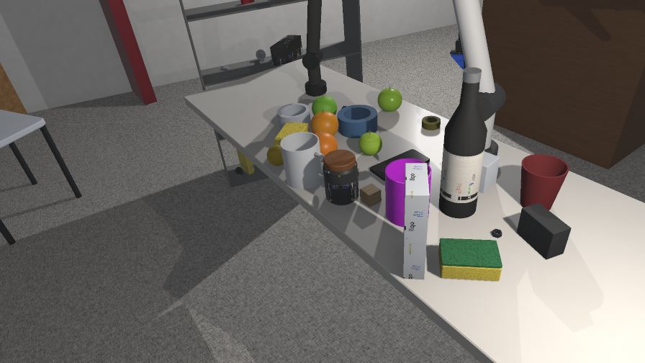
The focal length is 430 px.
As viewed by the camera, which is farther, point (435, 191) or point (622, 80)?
point (622, 80)

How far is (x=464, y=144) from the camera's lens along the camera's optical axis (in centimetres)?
78.5

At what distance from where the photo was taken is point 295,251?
1.829m

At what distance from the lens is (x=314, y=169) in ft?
3.275

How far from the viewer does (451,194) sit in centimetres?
85.9

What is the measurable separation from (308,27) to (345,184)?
0.639 m

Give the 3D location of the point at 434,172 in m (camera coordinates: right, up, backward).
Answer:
(0.266, 0.021, -1.024)

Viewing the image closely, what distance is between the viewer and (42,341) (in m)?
1.571

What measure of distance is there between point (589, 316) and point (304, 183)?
606 millimetres

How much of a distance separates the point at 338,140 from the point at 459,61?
452mm

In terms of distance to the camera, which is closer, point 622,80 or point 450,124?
point 450,124

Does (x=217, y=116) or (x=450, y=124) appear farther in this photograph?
(x=217, y=116)

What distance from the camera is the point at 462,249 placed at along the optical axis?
76.1cm

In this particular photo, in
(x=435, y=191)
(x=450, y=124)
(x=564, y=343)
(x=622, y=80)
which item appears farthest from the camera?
(x=622, y=80)

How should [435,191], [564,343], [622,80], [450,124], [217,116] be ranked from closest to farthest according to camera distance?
[564,343]
[450,124]
[435,191]
[217,116]
[622,80]

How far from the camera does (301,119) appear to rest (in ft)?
4.046

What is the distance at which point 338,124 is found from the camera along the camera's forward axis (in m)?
1.211

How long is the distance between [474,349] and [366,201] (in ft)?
1.243

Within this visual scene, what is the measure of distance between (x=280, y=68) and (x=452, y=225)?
3.479 feet

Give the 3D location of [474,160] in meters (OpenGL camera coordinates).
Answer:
(0.284, 0.038, -0.805)

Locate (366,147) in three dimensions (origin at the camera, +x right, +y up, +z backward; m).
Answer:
(0.111, 0.086, -1.079)

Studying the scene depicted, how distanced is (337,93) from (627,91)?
1.347 m

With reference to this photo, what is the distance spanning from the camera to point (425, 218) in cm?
68.2
